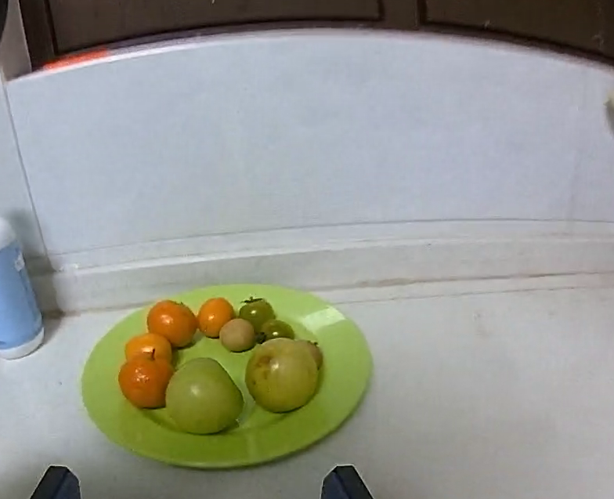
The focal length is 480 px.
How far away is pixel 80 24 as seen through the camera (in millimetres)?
419

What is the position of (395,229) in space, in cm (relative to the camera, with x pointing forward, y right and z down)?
(49.3, 9.2, -2.2)

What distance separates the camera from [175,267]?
45.8 cm

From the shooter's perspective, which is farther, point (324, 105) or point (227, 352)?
point (324, 105)

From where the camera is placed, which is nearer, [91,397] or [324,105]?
[91,397]

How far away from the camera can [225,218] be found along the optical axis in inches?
18.17

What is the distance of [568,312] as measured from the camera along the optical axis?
0.46 meters

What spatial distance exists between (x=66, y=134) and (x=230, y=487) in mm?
338

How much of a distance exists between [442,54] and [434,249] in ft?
0.64

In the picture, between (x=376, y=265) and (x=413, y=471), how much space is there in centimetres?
24.3

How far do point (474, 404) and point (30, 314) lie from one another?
0.39 metres

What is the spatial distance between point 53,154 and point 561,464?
19.36 inches

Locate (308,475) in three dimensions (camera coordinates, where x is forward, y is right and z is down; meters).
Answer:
(0.277, 0.005, 0.138)

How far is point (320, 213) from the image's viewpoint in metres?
0.47

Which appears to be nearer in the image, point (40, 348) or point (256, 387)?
point (256, 387)

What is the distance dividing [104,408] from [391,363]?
226mm

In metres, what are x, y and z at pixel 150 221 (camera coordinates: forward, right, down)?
(0.449, -0.148, -0.030)

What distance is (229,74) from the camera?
408 mm

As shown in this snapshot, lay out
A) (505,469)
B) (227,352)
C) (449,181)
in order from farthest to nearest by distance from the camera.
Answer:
(449,181)
(227,352)
(505,469)

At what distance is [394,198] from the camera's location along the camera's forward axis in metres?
0.48

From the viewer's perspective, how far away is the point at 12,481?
25.3 centimetres

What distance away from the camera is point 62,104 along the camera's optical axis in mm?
388

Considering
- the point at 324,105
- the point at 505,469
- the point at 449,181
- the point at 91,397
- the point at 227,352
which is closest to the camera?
the point at 505,469
